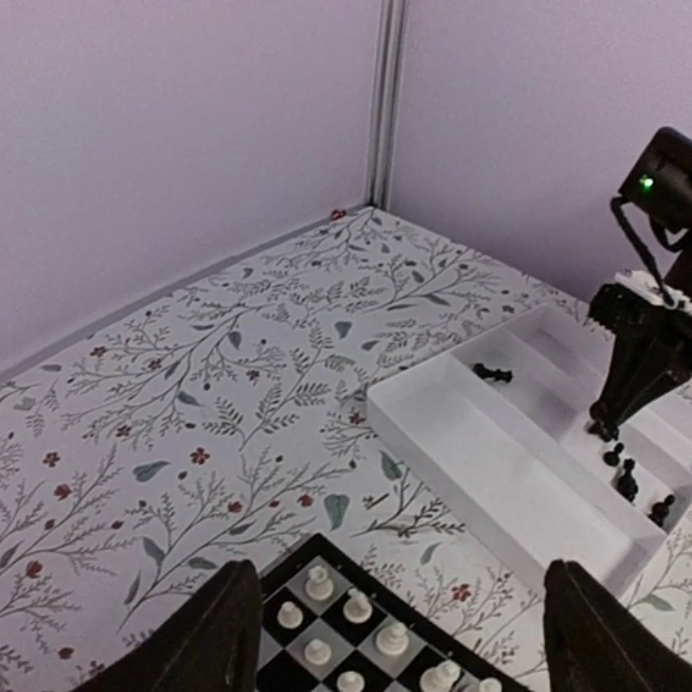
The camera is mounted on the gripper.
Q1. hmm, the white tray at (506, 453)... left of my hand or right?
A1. Hmm, right.

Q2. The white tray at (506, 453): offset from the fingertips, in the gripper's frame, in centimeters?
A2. Using the gripper's own axes, the move from the fingertips to the white tray at (506, 453) is 9.2 cm to the right, 18.4 cm down and 27.4 cm forward.

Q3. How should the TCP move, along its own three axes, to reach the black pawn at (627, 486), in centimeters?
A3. The fingertips will meet the black pawn at (627, 486) after a gripper-frame move of 19.7 cm to the right, 19.4 cm down and 23.1 cm forward.

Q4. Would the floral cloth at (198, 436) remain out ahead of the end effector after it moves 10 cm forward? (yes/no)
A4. yes

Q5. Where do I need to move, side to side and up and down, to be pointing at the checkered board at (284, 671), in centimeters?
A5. Approximately 7.1 cm to the left and 19.9 cm down.

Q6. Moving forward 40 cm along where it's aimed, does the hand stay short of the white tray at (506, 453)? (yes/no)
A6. no

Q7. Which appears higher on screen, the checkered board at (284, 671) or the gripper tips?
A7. In the photo, the gripper tips appear higher than the checkered board at (284, 671).

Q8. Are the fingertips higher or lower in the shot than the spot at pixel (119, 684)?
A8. The fingertips are higher in the shot.

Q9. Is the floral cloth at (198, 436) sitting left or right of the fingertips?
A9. The floral cloth at (198, 436)? left.

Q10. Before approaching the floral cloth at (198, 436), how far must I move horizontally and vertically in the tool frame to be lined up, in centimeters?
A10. Aligning the claw with the floral cloth at (198, 436) in the gripper's own frame takes 17.8 cm to the left and 16.0 cm down.

